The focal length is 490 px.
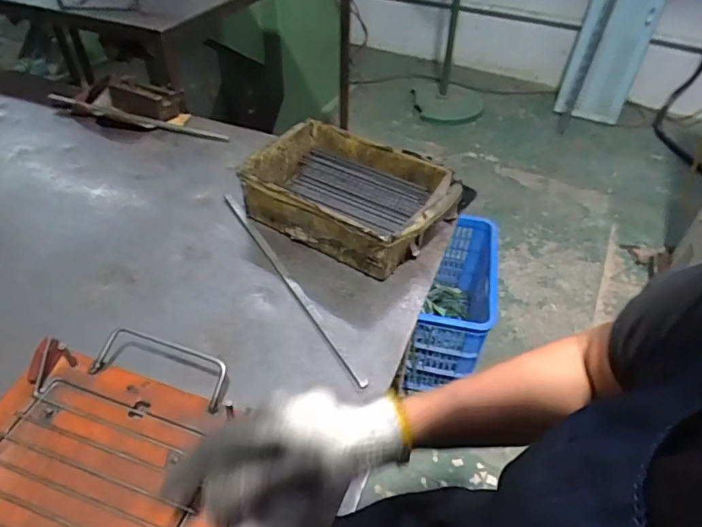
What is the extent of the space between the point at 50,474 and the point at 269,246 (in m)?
0.333

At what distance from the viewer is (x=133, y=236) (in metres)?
0.645

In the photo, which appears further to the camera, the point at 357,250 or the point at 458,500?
the point at 357,250

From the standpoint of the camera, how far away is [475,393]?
383mm

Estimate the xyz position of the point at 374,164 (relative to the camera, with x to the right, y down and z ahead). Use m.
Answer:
(0.033, -0.141, 0.701)

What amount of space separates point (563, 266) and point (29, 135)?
148.0cm

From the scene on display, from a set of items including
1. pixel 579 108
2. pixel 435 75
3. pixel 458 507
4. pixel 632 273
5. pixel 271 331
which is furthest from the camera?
pixel 435 75

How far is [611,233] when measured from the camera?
68.66 inches

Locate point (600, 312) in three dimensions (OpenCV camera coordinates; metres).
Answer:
(0.752, 0.147, 1.486)

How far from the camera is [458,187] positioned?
62.5cm

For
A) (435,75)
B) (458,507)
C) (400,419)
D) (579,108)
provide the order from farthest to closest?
(435,75) → (579,108) → (458,507) → (400,419)

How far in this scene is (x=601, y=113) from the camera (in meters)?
2.084

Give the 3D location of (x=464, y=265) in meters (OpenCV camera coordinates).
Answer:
(0.340, 0.007, 1.469)

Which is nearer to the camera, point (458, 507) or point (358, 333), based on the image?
point (458, 507)

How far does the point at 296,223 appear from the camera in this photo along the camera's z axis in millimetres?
629

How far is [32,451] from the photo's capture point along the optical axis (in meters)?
0.428

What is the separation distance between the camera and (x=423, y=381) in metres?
1.266

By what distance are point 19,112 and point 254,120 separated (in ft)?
4.861

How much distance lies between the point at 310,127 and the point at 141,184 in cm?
27.2

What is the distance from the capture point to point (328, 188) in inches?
27.57

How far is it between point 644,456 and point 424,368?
1.011m

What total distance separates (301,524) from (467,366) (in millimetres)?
841
